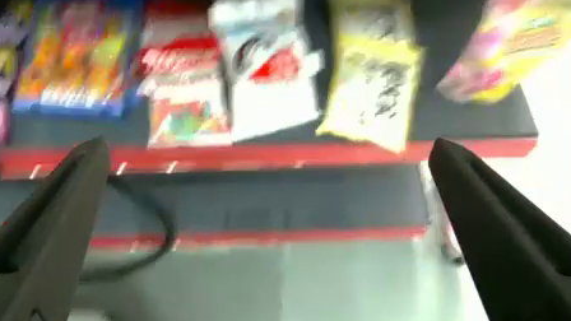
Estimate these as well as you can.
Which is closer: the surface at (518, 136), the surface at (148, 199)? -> the surface at (518, 136)
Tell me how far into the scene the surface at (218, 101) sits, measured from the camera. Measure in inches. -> 24.6 inches
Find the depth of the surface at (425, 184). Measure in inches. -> 44.3 inches
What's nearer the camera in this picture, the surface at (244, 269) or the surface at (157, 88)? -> the surface at (157, 88)
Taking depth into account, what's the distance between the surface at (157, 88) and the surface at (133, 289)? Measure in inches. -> 22.8 inches
